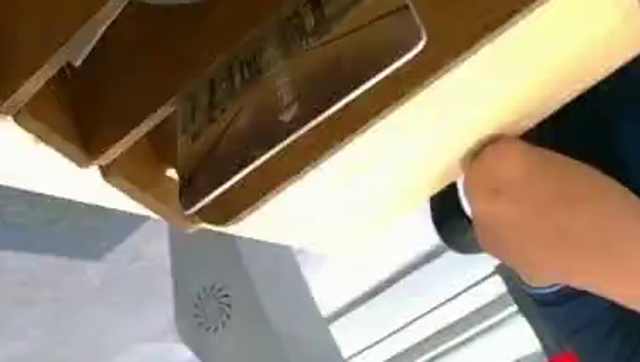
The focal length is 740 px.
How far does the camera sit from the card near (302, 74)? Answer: The card near (302, 74) sits 144 mm from the camera.
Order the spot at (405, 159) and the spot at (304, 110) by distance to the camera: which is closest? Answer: Between the spot at (405, 159) and the spot at (304, 110), the one more in the foreground is the spot at (304, 110).
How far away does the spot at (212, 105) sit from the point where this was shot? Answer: From where the picture was taken, the spot at (212, 105) is about 158 mm away.
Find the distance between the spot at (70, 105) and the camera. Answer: The estimated depth of the spot at (70, 105) from the camera is 178 mm.
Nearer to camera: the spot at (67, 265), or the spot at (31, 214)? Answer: Depth-wise, of the spot at (67, 265) and the spot at (31, 214), the nearer is the spot at (31, 214).
